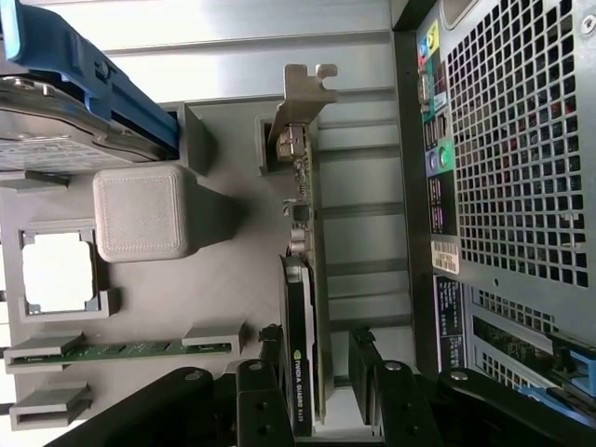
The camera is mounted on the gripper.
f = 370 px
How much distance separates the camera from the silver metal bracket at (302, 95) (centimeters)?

12.9

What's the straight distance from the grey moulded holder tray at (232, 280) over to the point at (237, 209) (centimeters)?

4.8

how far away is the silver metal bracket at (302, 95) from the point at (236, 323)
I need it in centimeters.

17.1

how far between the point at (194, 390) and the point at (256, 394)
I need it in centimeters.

1.6

